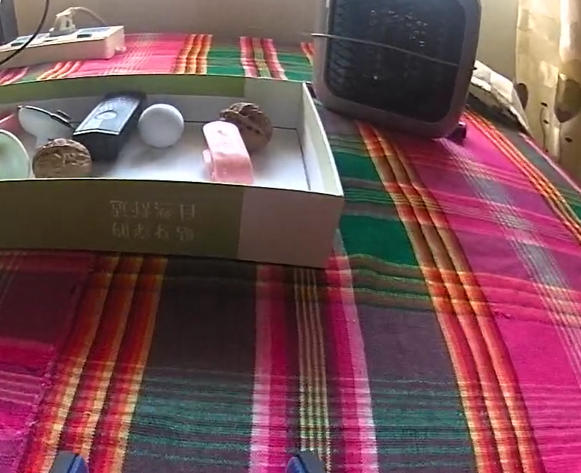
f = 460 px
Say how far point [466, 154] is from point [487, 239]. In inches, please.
5

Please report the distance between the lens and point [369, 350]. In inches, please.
6

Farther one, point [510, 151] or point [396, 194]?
point [510, 151]

